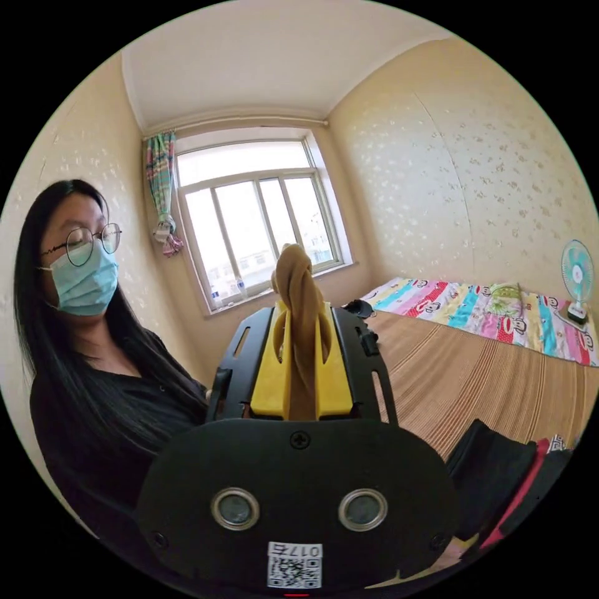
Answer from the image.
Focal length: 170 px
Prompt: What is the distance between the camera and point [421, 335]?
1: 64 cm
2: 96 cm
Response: 2

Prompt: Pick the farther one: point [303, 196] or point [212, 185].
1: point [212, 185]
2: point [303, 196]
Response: 2

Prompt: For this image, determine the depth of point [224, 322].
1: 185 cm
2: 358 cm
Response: 1

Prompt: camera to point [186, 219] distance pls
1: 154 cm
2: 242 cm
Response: 1

